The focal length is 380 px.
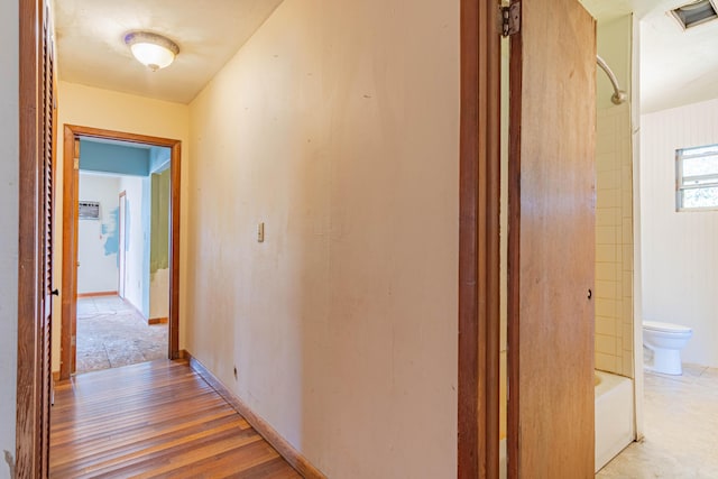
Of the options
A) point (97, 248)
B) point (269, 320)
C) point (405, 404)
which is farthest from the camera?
point (97, 248)

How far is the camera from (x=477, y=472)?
107cm

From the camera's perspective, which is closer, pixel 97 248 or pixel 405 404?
pixel 405 404

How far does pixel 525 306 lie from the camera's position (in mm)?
1188

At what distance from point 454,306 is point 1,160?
1.19 meters

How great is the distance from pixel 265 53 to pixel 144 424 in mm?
2390

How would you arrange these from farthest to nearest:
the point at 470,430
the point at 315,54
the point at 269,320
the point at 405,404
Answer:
1. the point at 269,320
2. the point at 315,54
3. the point at 405,404
4. the point at 470,430

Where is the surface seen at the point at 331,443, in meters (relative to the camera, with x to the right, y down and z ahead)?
(-0.12, 0.89, 1.68)

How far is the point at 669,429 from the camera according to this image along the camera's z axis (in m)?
2.35

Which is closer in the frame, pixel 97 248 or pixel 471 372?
pixel 471 372

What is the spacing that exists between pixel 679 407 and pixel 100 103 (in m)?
5.09

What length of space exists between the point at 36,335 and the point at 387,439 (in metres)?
1.11

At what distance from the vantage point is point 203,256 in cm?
329

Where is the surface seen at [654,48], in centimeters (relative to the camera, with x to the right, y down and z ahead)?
(200, -129, 260)

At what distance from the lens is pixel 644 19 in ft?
7.43

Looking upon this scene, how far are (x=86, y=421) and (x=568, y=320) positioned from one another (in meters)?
2.81

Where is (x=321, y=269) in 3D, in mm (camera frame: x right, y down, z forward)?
(-174, 140, 1783)

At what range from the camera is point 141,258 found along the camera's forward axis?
18.7 feet

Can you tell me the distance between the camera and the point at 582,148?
1535 mm

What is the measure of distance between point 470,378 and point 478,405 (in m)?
0.08

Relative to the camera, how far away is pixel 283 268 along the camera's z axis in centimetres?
207

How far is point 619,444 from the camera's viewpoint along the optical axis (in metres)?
2.08

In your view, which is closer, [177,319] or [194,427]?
[194,427]
